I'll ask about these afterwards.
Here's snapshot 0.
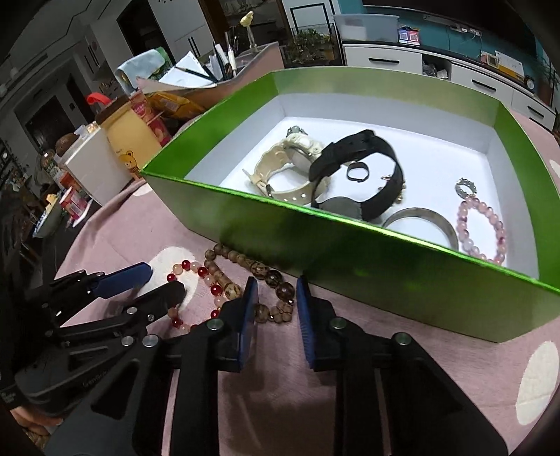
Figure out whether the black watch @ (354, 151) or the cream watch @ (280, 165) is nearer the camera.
The black watch.
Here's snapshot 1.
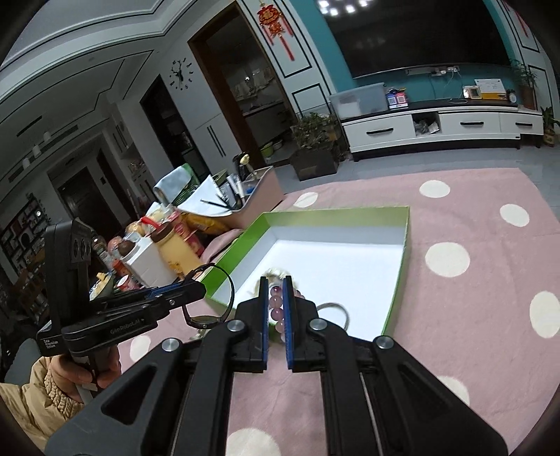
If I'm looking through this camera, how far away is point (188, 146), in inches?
152.8 inches.
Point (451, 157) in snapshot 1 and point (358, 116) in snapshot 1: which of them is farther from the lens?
Point (358, 116) in snapshot 1.
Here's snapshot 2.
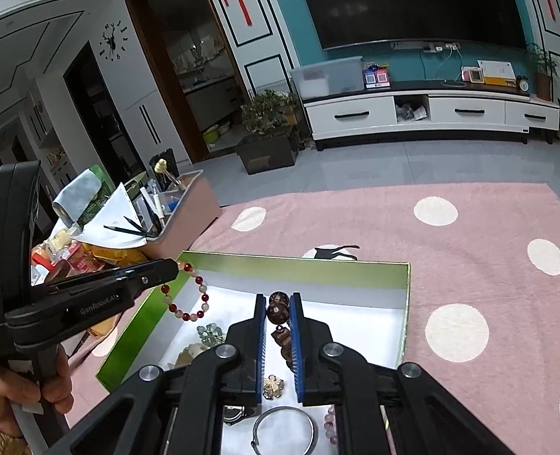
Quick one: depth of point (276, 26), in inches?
58.1 inches.
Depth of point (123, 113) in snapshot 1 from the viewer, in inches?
104.2 inches.
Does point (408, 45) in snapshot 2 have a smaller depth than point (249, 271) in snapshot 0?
No.
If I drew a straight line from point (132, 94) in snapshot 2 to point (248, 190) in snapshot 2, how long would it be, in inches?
77.2 inches.
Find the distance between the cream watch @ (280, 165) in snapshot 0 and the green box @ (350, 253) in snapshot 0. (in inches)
5.3 inches.
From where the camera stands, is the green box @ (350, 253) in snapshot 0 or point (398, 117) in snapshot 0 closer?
The green box @ (350, 253) in snapshot 0.
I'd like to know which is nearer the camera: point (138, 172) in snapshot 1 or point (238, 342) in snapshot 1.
Point (238, 342) in snapshot 1.
